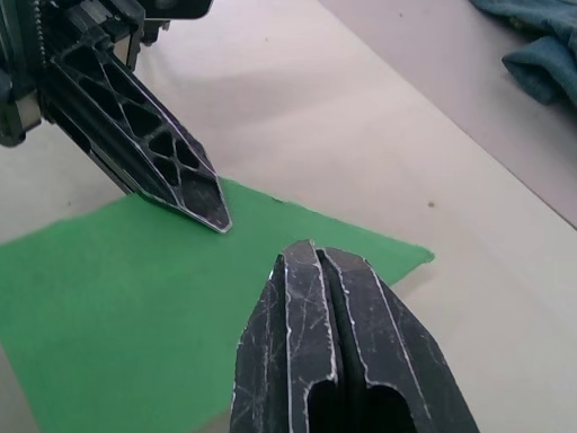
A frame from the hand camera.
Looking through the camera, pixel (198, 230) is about 0.152 m away.
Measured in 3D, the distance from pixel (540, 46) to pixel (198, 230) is 0.296 m.
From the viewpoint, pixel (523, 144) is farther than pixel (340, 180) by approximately 0.048 m.
